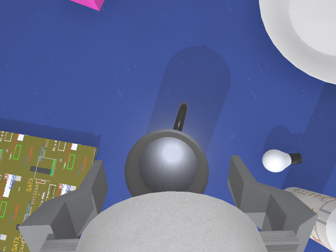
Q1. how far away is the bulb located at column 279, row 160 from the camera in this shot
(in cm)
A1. 25.6cm

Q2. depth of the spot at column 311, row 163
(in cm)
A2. 28.2cm

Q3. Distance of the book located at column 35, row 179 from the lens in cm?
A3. 27.6cm

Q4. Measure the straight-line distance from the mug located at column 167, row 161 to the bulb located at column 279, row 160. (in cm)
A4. 13.6cm

